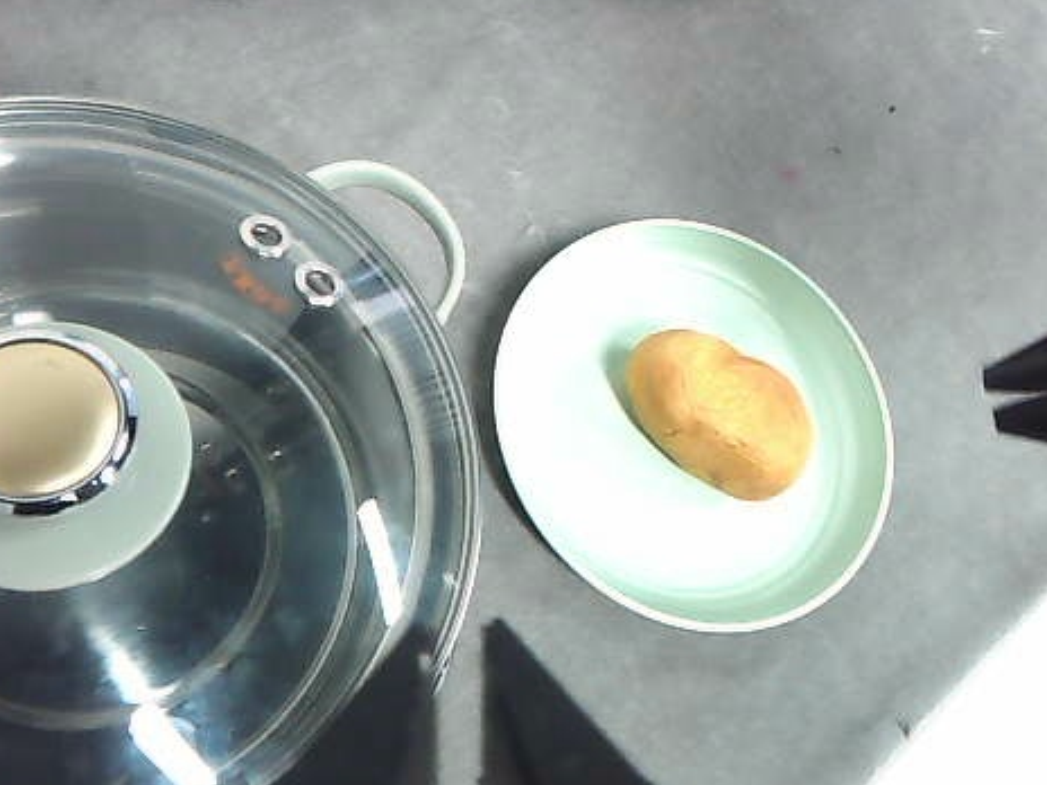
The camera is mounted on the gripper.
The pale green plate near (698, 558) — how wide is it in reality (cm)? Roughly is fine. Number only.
20
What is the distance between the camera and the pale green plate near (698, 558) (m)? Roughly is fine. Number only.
0.49
